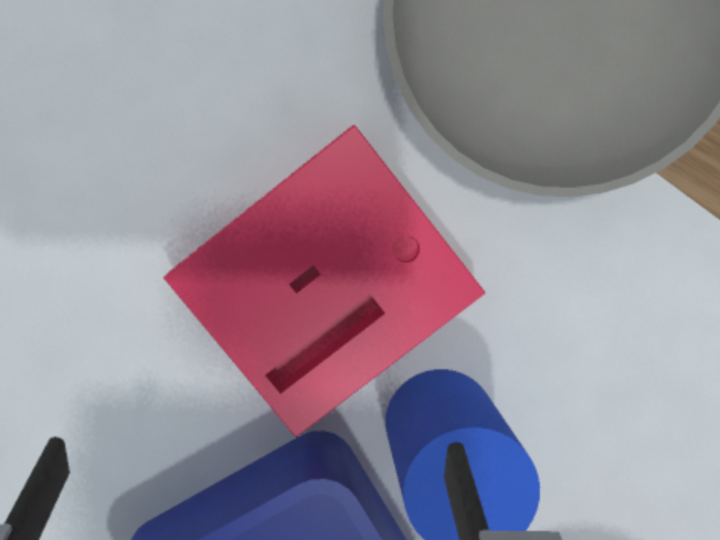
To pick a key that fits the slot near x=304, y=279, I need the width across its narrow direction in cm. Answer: 0.4 centimetres.
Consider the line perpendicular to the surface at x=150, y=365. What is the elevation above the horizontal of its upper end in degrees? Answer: 90°.
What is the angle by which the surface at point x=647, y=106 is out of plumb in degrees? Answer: 51°.
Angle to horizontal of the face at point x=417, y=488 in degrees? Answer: 0°.
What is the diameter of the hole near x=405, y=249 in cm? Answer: 0.9 centimetres.
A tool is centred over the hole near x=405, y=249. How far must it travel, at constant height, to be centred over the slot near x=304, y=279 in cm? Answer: 3.6 centimetres.
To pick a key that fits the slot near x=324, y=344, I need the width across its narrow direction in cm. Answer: 0.9 centimetres.
